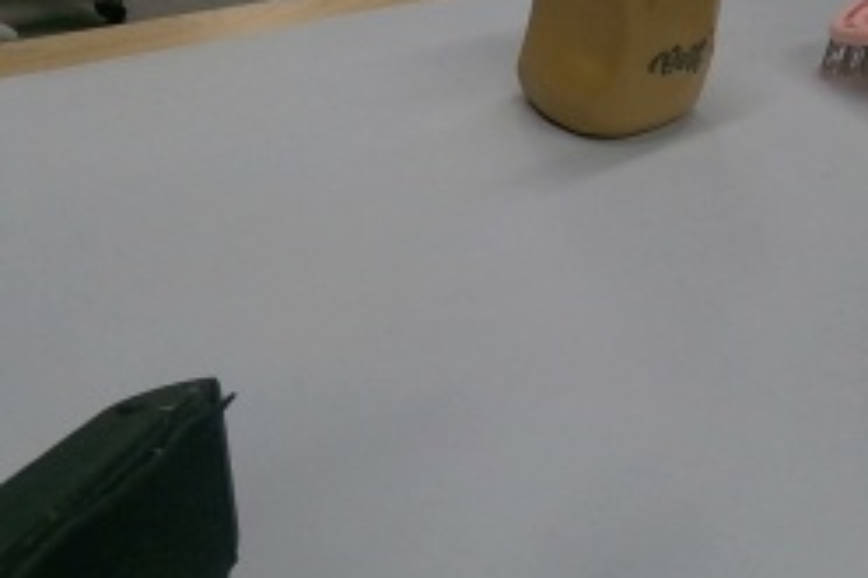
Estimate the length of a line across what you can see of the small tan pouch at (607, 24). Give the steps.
Physical size ≈ 7.5 cm
Opposite edges: (534, 7), (711, 48)
Size in the image = √((711 - 534)² + (48 - 7)²) = 182 px
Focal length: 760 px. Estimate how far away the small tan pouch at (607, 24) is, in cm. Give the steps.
Depth = focal length × physical size / size in the image = 760 × 7.5 / 182 = 31.3 cm
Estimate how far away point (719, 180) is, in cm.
30.8
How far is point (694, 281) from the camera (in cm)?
25.5
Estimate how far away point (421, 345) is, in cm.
22.1
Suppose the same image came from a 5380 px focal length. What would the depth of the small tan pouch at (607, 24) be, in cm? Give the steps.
Depth = focal length × physical size / size in the image = 5380 × 7.5 / 182 = 221.7 cm
